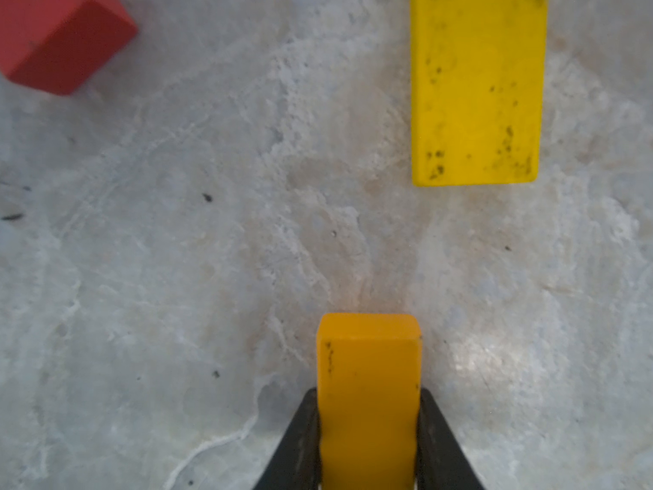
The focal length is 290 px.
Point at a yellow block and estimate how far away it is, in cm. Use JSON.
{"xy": [479, 17], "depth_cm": 6.4}
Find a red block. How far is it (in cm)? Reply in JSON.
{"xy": [50, 26], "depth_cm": 6.7}
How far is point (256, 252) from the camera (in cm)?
9.0
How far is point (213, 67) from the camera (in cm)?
8.1
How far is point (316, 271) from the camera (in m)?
0.091
